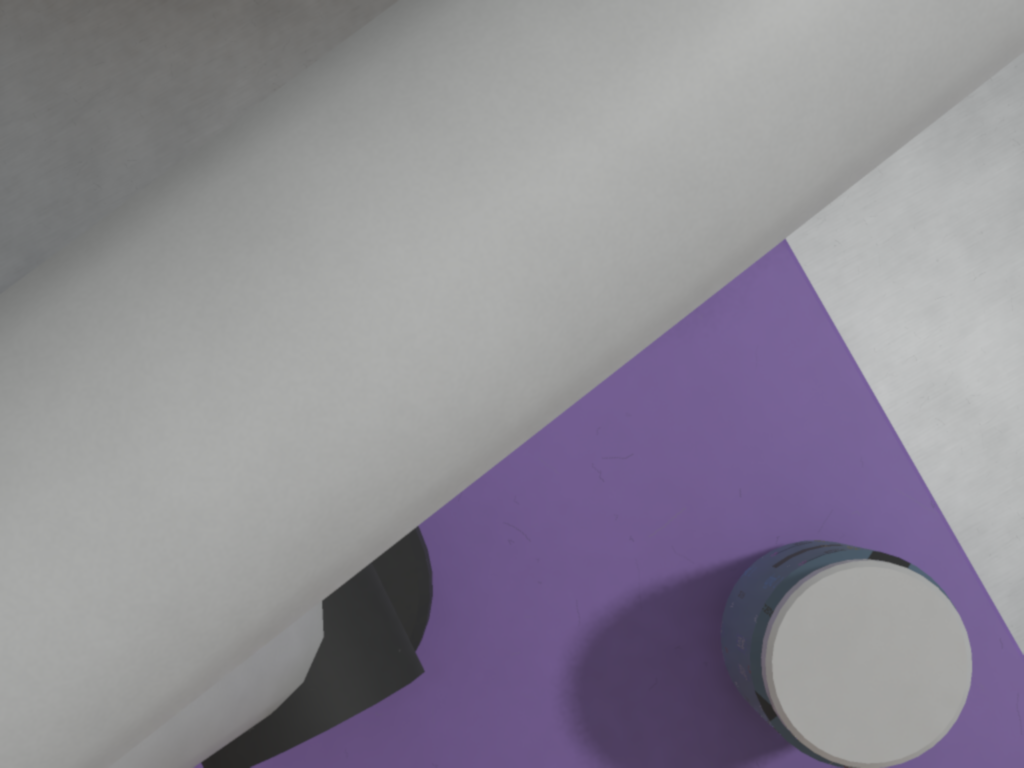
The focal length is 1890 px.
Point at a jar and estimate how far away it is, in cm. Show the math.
Pixel: (847, 652)
Edges: (772, 726), (924, 573)
Size in the image = √((924 − 772)² + (726 − 573)²) = 216 px
Physical size ≈ 7.5 cm
Depth = focal length × physical size / size in the image = 1890 × 7.5 / 216 = 65.6 cm
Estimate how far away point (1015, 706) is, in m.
0.760
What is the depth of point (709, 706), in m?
0.760
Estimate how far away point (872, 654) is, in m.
0.641
